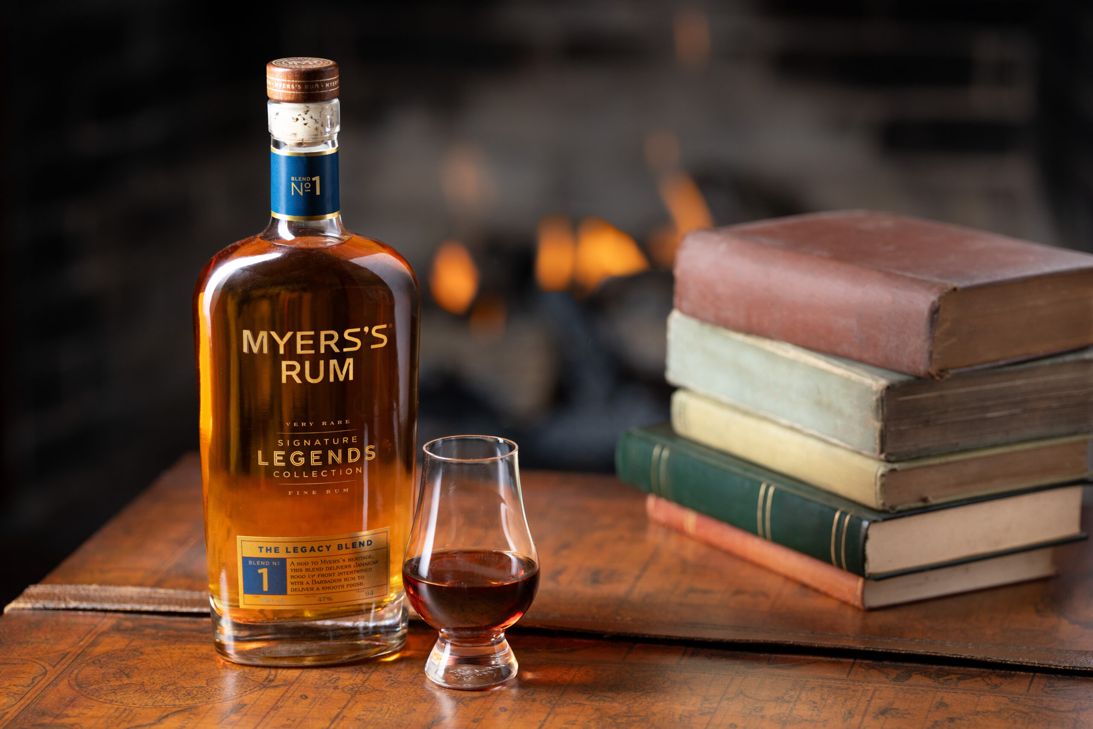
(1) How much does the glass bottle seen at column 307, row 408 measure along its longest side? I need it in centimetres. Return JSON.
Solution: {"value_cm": 28.2}
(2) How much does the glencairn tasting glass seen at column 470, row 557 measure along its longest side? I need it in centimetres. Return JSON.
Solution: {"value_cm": 11.7}
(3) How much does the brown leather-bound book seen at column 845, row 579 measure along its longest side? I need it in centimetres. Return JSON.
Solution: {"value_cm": 20.9}
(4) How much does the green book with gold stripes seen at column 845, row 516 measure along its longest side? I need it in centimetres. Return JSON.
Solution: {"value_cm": 24.3}
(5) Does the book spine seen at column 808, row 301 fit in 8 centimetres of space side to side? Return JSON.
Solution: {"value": true}
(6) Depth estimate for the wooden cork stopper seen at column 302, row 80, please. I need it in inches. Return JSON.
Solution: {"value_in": 37.0}
